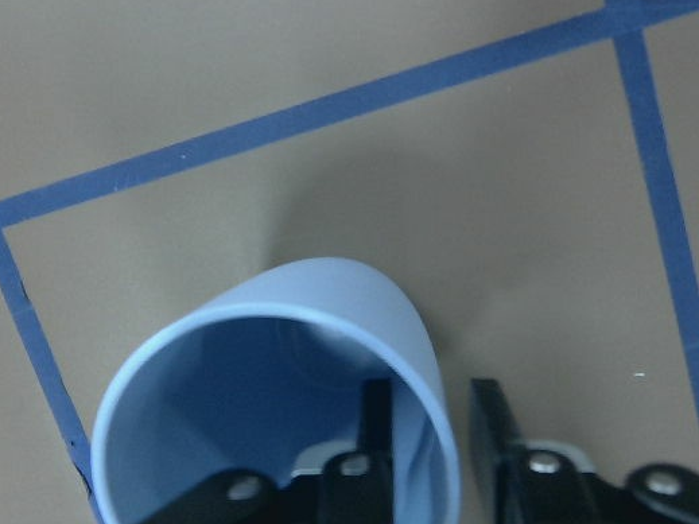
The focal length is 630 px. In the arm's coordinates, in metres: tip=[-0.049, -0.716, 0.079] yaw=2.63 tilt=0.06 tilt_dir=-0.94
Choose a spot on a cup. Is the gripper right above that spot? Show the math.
Cup: pixel (249, 384)
Going straight down, the gripper lands at: (433, 417)
Error right in the image ~ -0.062 m
Error up in the image ~ -0.011 m (measured in the arm's xy plane; from this camera angle, the point appears above the landing spot)
Image right, in the arm's axes = (cos(yaw), sin(yaw)) = (cos(2.63), sin(2.63)) = (-0.872, 0.490)
Image up, in the arm's axes = (-sin(yaw), cos(yaw)) = (-0.490, -0.872)
Move = error right * image right + error up * image up = -0.062 * (-0.872, 0.490) + (-0.011) * (-0.490, -0.872) = (0.059, -0.021) m
Goal = tip + move = (-0.049, -0.716) + (0.059, -0.021) = (0.010, -0.737) m
Length of the move = sqrt(0.059**2 + (-0.021)**2) = 0.063 m
Lined up (within 0.02 m)? 0.063 >= 0.02, so no
